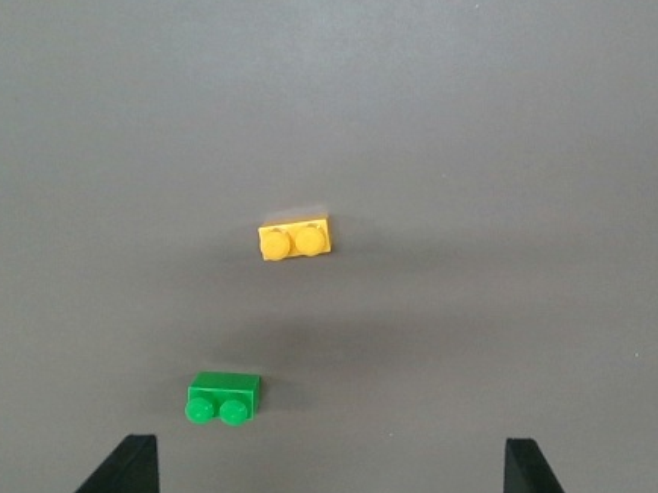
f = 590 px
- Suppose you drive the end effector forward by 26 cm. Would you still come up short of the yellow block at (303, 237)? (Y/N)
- Y
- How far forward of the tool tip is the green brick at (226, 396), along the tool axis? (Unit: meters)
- 0.385 m
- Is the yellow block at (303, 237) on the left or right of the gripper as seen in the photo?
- Left
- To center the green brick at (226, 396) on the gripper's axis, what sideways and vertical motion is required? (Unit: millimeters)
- Left: 129 mm / down: 133 mm
